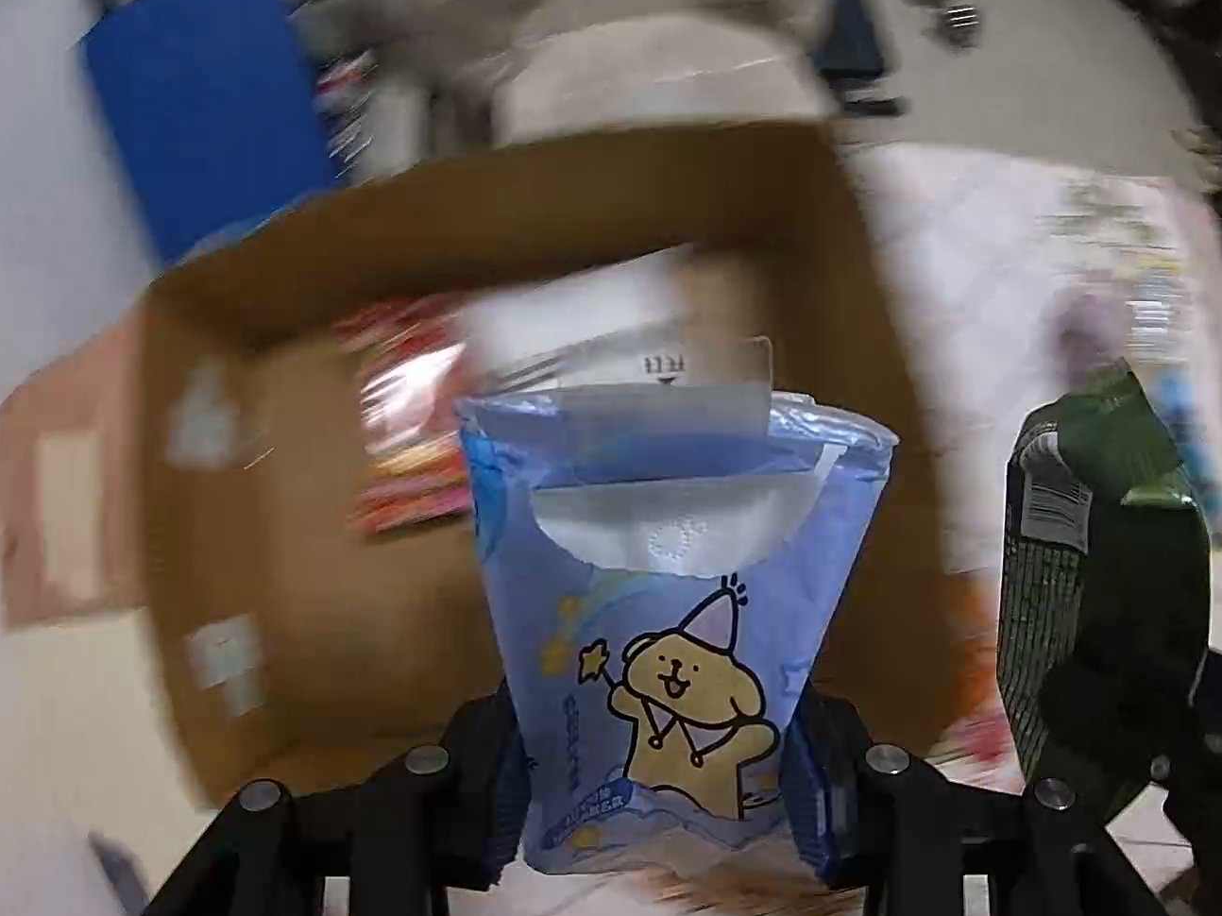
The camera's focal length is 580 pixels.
<question>What distance is the cardboard box at pixel (x=314, y=650) from the camera at?</question>
<answer>about 278 mm</answer>
<question>Find the true width of the light blue packet at pixel (x=666, y=552).</question>
<answer>about 55 mm</answer>
